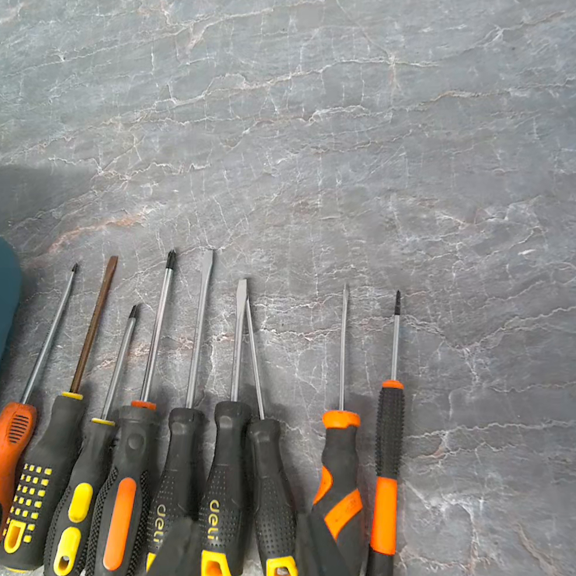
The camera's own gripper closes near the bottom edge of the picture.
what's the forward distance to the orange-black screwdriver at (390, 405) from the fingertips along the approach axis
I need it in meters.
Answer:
0.104 m ahead.
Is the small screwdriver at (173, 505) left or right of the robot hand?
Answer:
Left.
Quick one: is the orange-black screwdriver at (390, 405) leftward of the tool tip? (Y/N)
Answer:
N
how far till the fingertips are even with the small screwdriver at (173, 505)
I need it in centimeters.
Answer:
Still 8.1 cm.
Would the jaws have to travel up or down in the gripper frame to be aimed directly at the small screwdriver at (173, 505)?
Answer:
For pointing at the small screwdriver at (173, 505), the required vertical shift in the tool frame is down.
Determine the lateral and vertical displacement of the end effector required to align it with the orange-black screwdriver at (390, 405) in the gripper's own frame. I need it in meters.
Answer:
The gripper should go 0.075 m to the right and 0.039 m down.
